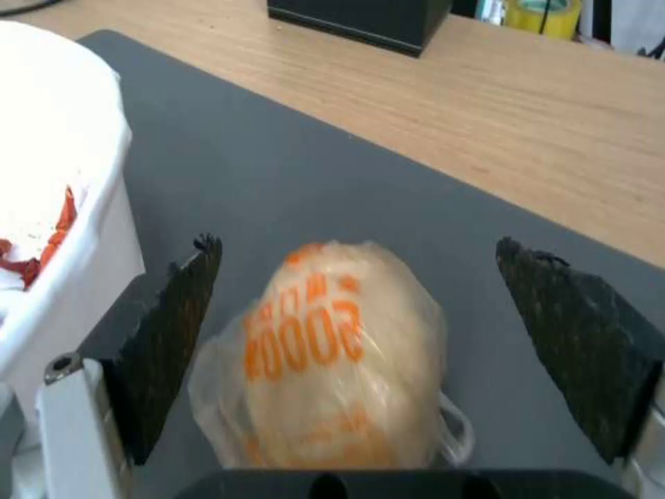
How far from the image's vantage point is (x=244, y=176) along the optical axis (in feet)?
0.802

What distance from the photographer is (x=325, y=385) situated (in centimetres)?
10.4

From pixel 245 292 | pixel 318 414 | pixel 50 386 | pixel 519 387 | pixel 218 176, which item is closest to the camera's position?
pixel 50 386

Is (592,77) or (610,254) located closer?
(610,254)

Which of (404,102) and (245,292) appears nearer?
(245,292)

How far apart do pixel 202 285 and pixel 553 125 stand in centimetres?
29.7

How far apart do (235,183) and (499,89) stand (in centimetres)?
24.8

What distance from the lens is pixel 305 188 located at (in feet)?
0.775

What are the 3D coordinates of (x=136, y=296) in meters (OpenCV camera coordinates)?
(-0.051, 0.009, 0.085)

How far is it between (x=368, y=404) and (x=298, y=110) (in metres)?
0.229

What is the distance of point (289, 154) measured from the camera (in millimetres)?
257

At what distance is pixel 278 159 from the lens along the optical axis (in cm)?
25.5

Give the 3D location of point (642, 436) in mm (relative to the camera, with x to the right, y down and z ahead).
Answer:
(68, 31, 73)

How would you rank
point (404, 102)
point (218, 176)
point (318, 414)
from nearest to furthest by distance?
point (318, 414) → point (218, 176) → point (404, 102)

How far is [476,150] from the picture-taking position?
0.259 meters

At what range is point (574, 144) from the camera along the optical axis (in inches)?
10.34

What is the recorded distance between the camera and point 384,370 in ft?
0.353

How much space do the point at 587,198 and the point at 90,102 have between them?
29.7 cm

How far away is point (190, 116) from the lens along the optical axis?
288 millimetres

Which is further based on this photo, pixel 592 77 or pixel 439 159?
pixel 592 77

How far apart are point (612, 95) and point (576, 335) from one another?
1.022ft

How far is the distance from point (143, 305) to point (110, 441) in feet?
0.081

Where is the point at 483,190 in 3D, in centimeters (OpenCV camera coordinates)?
(10.5, -3.1, 23.4)
